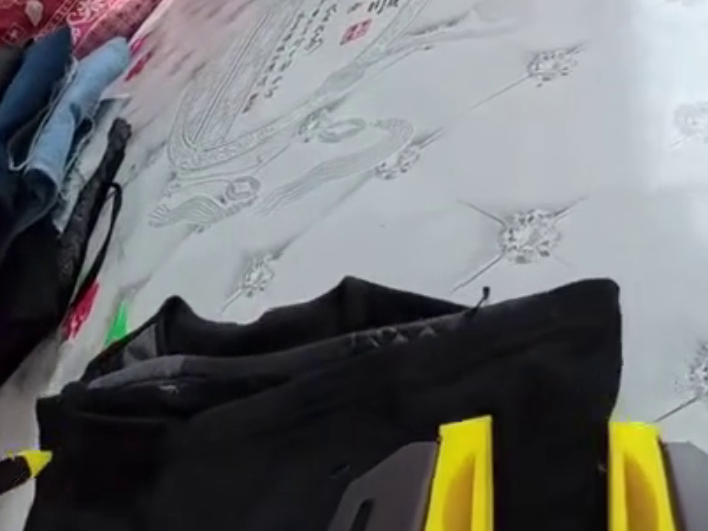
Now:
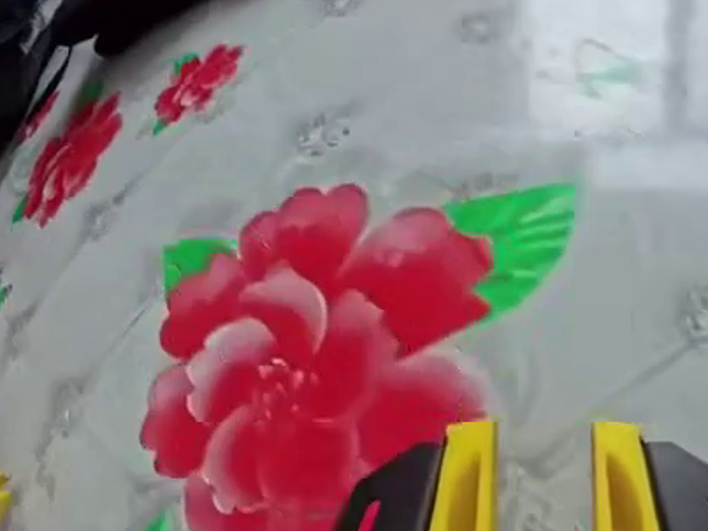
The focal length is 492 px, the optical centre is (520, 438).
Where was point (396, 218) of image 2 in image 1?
out of view
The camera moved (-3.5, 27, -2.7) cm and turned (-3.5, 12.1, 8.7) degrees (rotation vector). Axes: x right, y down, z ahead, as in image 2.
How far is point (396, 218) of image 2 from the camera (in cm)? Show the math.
In image 1: out of view, so can't triangulate
Depth by eye ≈ 21.4 cm
